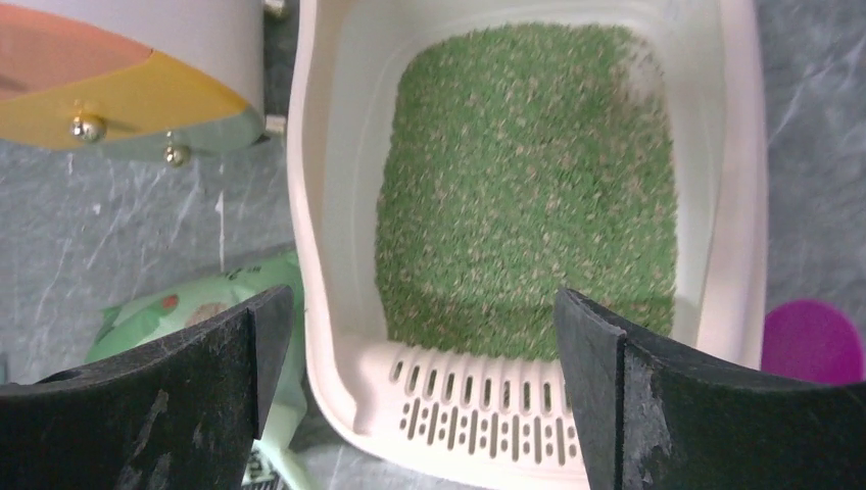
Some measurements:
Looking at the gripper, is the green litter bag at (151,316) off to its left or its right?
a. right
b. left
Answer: b
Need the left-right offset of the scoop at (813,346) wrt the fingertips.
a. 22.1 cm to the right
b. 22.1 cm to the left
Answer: a
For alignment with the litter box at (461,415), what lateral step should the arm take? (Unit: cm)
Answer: 1.8 cm to the right
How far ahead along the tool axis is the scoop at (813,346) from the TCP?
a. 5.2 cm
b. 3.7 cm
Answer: b
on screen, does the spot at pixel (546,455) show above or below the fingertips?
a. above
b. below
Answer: b
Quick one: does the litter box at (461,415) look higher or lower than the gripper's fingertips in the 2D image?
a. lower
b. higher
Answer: a
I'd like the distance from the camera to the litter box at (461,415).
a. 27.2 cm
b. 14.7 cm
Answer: a
